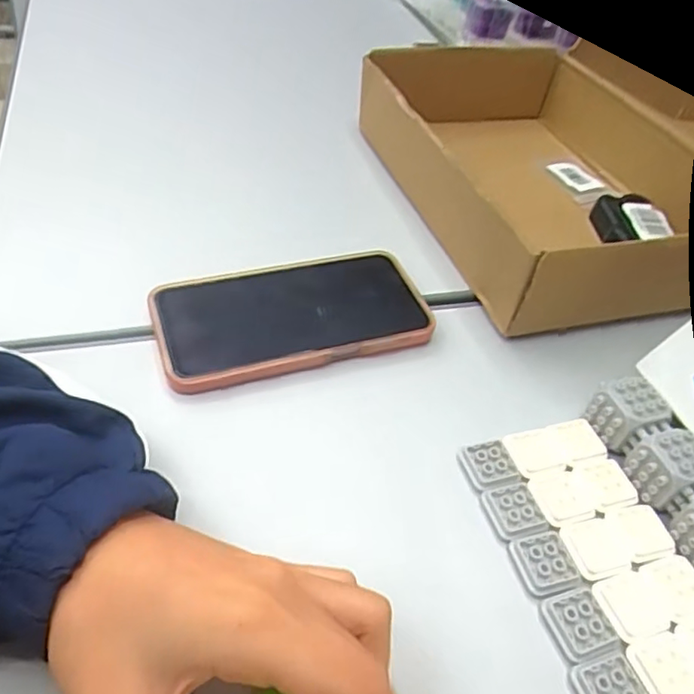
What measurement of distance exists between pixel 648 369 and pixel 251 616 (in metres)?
0.270

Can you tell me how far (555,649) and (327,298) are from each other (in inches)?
9.17

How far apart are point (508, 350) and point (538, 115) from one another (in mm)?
350

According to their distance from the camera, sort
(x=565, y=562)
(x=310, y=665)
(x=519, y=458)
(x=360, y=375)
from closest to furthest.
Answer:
(x=310, y=665) → (x=565, y=562) → (x=519, y=458) → (x=360, y=375)

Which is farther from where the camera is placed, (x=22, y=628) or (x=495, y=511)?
(x=495, y=511)

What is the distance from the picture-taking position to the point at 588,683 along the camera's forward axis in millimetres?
249

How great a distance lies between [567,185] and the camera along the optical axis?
53.9 centimetres

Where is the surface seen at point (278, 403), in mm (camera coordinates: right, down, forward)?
(-39, 32, 342)

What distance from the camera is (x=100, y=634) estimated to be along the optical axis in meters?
0.189

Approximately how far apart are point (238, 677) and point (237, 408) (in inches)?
6.71

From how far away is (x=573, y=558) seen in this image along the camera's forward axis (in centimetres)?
28.6

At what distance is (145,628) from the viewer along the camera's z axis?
0.188 m

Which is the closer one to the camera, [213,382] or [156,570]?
[156,570]

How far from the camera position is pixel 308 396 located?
34.8 centimetres

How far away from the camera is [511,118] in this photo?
2.083ft

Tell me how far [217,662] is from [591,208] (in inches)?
18.13

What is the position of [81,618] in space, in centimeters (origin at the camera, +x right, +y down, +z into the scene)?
(-8.5, 8.7, 19.3)

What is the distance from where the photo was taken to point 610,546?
0.293 m

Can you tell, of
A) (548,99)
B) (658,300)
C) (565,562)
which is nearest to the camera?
(565,562)

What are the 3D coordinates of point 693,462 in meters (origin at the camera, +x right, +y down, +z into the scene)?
(0.174, 0.058, 0.300)

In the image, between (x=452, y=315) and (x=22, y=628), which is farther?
(x=452, y=315)

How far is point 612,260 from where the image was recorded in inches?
14.14

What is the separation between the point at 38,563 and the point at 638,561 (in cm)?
26.1
